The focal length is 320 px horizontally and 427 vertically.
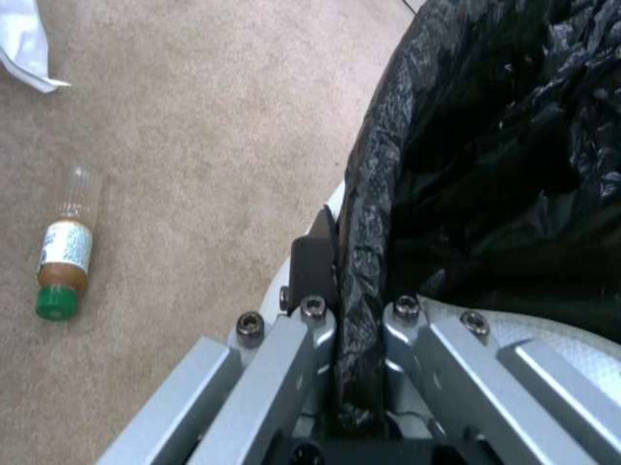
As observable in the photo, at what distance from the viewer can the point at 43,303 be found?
1.217 feet

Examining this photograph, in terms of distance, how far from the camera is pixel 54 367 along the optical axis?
1.234ft

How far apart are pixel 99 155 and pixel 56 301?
0.218 metres

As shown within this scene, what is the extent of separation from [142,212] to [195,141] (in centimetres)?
15.8

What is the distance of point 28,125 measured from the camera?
49.4 cm

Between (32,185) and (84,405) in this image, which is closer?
(84,405)

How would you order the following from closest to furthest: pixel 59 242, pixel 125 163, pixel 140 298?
pixel 59 242 → pixel 140 298 → pixel 125 163

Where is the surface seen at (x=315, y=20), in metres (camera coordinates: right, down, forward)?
(0.019, -0.512, 1.019)

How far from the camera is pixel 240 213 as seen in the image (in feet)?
1.895

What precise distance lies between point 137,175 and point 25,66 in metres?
0.197

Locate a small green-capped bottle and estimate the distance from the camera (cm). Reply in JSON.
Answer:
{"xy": [63, 249], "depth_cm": 38.9}

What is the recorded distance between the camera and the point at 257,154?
658mm

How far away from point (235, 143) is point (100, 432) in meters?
0.431

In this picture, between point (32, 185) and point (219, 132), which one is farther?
point (219, 132)

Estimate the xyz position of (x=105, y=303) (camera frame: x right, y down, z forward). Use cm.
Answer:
(-27.8, 7.3, 42.7)

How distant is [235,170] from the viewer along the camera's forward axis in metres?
0.616

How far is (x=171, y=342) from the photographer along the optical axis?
1.436 ft

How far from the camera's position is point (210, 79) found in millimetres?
703
